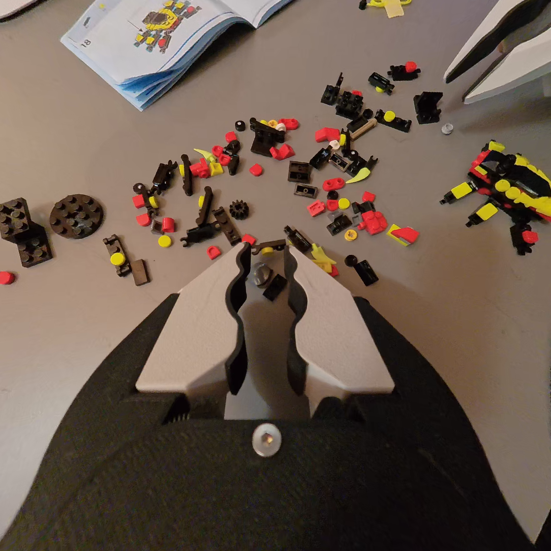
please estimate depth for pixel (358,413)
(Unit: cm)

About 6.2 centimeters.

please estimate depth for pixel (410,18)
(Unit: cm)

About 22.9 centimeters.

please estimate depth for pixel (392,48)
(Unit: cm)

About 21.9 centimeters.

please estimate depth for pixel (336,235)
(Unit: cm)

About 17.3 centimeters.

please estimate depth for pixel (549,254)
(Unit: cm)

About 17.8 centimeters.

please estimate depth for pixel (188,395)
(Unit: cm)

About 6.3 centimeters.

